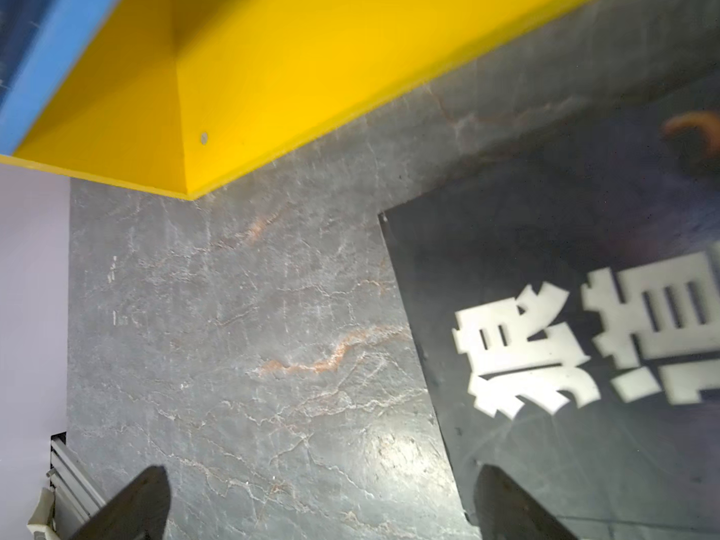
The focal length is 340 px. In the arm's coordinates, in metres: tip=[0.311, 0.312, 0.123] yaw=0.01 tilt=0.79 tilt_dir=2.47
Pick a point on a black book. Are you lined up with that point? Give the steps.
Black book: at (620, 248)
Going straight down, the gripper lands at: (430, 401)
Gap right in the picture ≈ 0.070 m
Gap up in the picture ≈ 0.064 m
Picture right, in the arm's axes = (cos(yaw), sin(yaw)) = (cos(0.01), sin(0.01)) = (1.000, 0.010)
Picture up, in the arm's axes = (-sin(yaw), cos(yaw)) = (-0.010, 1.000)
Move = gap right × picture right + gap up × picture up = 0.070 × (1.000, 0.010) + 0.064 × (-0.010, 1.000) = (0.069, 0.065) m
Goal = tip + move = (0.311, 0.312) + (0.069, 0.065) = (0.380, 0.377) m
Distance to move = √(0.069² + 0.065²) = 0.095 m
Lined up (within 0.02 m)? 0.095 ≥ 0.02, so no
